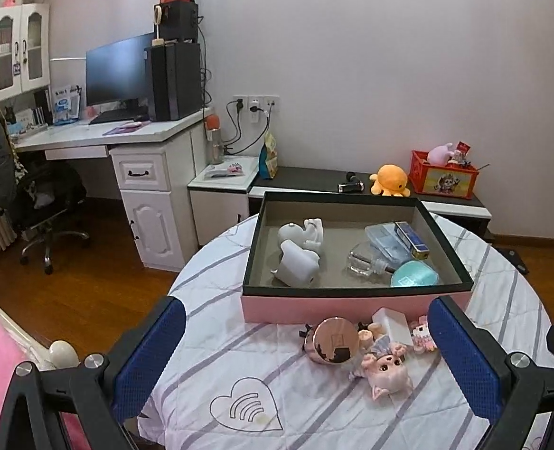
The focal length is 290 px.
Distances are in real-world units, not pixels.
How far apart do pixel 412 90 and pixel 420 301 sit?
52.79 inches

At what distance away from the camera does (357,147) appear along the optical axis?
58.38 inches

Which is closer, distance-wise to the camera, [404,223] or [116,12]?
[404,223]

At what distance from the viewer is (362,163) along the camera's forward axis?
1520 mm

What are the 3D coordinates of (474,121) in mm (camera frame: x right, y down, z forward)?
(1072, -566, 1262)

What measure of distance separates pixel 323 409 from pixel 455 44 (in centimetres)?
163.1

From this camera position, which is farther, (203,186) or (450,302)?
(203,186)

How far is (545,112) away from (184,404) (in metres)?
2.074

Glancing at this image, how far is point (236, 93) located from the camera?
1445 mm

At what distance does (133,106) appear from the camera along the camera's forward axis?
1.460 metres

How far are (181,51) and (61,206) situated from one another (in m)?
1.127

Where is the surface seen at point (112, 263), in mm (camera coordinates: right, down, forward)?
(-956, 229, 1498)

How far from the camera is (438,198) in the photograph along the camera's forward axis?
1.275m

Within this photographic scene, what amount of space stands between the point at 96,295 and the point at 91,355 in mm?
1539

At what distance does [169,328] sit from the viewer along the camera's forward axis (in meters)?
0.096

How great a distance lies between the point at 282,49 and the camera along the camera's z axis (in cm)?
128.2

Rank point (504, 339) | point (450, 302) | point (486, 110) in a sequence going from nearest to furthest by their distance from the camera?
point (450, 302), point (504, 339), point (486, 110)

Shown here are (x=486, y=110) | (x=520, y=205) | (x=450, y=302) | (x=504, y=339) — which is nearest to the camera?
(x=450, y=302)

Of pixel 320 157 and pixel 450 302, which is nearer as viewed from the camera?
pixel 450 302

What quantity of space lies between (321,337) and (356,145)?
4.538 feet

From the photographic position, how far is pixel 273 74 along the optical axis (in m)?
1.359

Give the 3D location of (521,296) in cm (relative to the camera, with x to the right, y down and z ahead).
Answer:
(37.1, 11.7, 32.4)

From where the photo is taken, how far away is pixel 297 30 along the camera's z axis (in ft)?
3.996
